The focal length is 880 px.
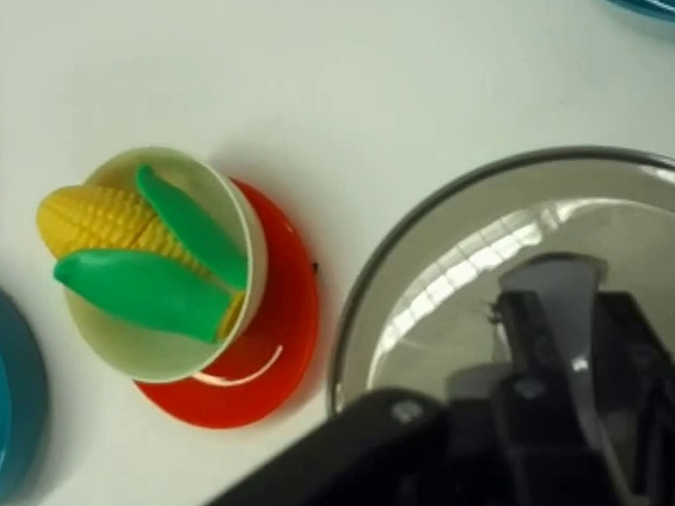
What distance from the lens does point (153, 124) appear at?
0.350 metres

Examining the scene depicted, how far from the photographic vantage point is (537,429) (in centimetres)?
11.3

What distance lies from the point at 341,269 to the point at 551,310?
154mm

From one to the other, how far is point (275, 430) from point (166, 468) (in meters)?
0.053

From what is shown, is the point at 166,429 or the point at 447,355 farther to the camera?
the point at 166,429

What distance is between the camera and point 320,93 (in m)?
0.319

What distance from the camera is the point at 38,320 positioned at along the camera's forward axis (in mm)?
381

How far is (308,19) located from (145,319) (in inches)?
4.80

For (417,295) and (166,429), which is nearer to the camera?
(417,295)

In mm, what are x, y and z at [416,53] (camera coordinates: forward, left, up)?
(303, -28, 70)

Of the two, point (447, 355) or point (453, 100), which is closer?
point (447, 355)

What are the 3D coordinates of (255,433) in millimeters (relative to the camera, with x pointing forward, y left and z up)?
(339, 31, -69)

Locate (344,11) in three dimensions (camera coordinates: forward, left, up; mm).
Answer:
(313, -3, 87)

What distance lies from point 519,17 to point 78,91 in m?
0.183

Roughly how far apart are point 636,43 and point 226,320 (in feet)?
0.530

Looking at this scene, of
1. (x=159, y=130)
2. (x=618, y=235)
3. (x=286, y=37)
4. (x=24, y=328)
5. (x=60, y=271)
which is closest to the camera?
(x=618, y=235)

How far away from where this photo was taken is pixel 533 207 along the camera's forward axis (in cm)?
19.0

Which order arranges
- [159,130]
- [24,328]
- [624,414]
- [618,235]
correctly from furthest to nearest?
[24,328] > [159,130] > [618,235] > [624,414]

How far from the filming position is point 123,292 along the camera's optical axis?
29.2 cm

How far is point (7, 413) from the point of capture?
0.359 metres

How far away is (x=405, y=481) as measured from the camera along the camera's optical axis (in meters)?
0.114

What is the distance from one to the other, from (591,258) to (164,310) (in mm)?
158

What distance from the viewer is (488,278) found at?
0.626 ft
